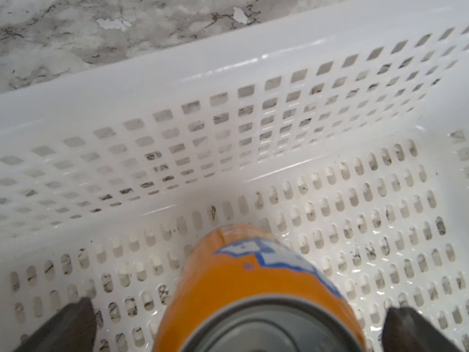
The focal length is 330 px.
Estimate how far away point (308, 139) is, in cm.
18.3
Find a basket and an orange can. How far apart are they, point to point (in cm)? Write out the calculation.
Basket: pixel (453, 130), depth: about 19.5 cm
Orange can: pixel (260, 341), depth: about 7.8 cm
Gap across the image: about 13.2 cm
Depth gap = 19.5 - 7.8 = 11.7 cm
Total distance = sqrt(gap across the image^2 + depth gap^2) = sqrt(13.2^2 + 11.7^2) = 17.6 cm
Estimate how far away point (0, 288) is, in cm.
18.0
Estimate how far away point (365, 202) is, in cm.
20.4
